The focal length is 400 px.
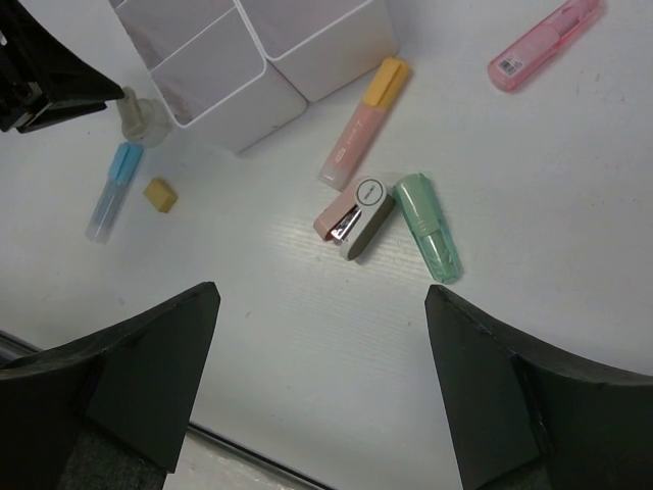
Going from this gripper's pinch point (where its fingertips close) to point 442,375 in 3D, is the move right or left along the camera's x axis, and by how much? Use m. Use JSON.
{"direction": "right", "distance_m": 0.040}

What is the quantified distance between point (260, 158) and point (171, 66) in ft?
0.345

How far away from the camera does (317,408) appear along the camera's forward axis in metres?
0.321

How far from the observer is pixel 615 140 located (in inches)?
10.38

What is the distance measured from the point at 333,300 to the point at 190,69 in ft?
0.738

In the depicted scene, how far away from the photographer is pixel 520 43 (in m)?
0.286

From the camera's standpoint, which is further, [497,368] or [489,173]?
[489,173]

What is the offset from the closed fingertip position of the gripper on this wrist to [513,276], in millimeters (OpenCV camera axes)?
(130, 5, 128)

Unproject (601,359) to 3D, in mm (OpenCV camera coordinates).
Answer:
(168, 74, 250)

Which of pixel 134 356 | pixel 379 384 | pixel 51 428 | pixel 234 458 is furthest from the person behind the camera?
pixel 234 458

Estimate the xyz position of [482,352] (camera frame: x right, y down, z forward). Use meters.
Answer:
(0.034, 0.025, 0.092)

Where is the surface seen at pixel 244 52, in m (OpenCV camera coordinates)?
(-0.076, -0.157, 0.331)

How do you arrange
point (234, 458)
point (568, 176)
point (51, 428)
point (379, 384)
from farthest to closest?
point (234, 458)
point (379, 384)
point (568, 176)
point (51, 428)

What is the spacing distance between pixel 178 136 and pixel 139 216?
0.097 metres

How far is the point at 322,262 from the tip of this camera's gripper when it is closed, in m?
0.188

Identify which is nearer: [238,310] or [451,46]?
[451,46]

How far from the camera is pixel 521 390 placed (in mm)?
72

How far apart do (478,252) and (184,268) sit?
276mm

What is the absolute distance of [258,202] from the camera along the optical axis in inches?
14.66

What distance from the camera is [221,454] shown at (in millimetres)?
347

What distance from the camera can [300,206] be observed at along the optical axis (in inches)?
13.92

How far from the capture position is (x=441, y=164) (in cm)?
30.9

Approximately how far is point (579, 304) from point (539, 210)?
0.067m

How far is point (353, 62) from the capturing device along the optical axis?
1.074 feet

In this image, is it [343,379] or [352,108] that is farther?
[352,108]

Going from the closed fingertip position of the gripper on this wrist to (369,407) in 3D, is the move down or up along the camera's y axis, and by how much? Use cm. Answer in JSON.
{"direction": "down", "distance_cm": 10.7}

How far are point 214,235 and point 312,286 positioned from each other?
0.118 m
